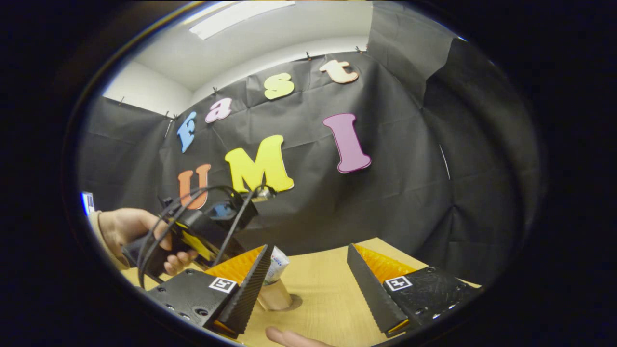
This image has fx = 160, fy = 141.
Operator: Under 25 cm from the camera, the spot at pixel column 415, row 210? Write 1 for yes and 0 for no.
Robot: 0
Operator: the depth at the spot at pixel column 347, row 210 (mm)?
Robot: Depth: 646 mm.
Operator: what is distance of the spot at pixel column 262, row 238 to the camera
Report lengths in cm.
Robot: It's about 68.0 cm away.
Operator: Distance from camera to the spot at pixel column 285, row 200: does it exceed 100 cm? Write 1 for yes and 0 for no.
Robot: 0
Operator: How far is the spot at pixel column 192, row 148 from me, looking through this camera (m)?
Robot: It's roughly 0.901 m from the lens.
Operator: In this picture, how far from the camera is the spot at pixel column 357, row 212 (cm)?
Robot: 63.7 cm from the camera.
